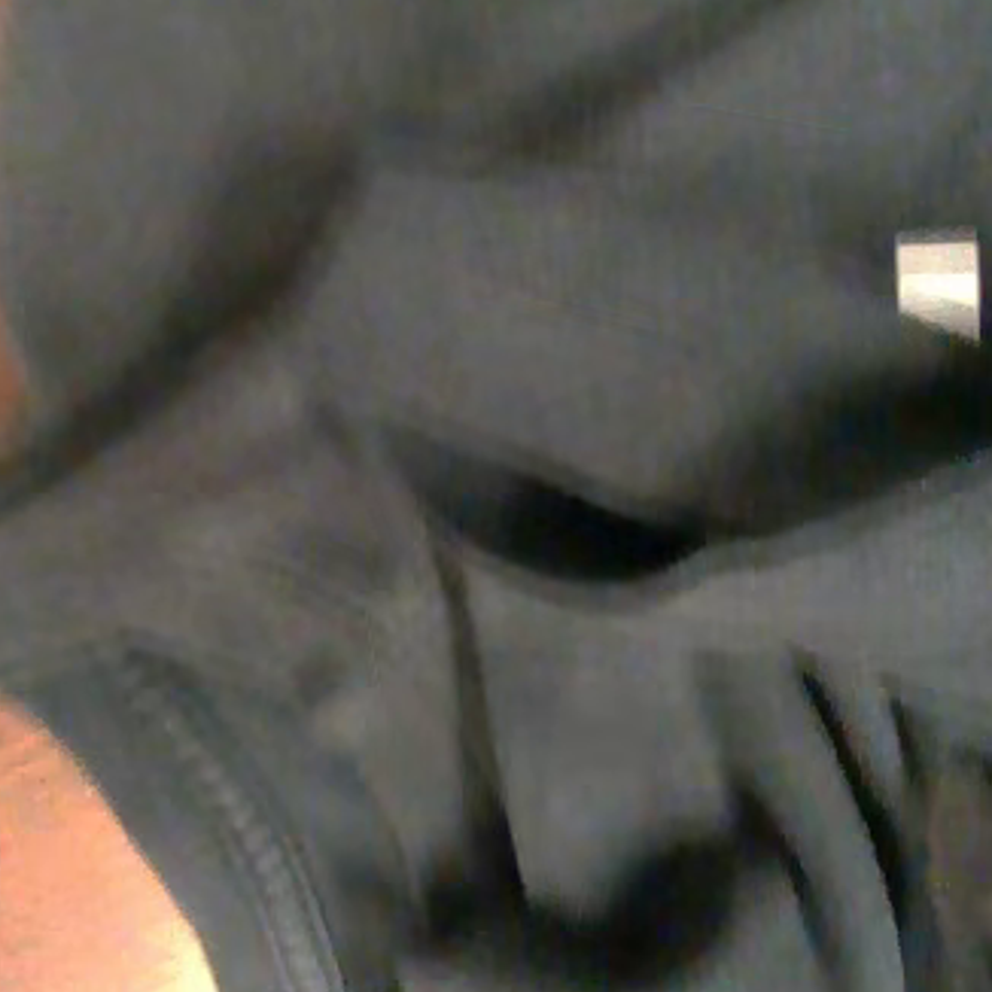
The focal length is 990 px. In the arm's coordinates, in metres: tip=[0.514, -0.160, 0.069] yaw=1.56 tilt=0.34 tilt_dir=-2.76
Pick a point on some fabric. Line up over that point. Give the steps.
Fabric: at (512, 473)
Spot straight below the gripper: (519, 598)
Error right in the picture: about -0.002 m
Error up in the picture: about 0.021 m
Picture right, in the arm's axes = (cos(yaw), sin(yaw)) = (cos(1.56), sin(1.56)) = (0.011, 1.000)
Picture up, in the arm's axes = (-sin(yaw), cos(yaw)) = (-1.000, 0.011)
Move = error right * picture right + error up * picture up = -0.002 * (0.011, 1.000) + 0.021 * (-1.000, 0.011) = (-0.021, -0.002) m
Target = tip + move = (0.514, -0.160) + (-0.021, -0.002) = (0.493, -0.162) m
Length of the move = sqrt((-0.021)^2 + (-0.002)^2) = 0.021 m
Lined up already (within 0.02 m)? 0.021 >= 0.02, so no
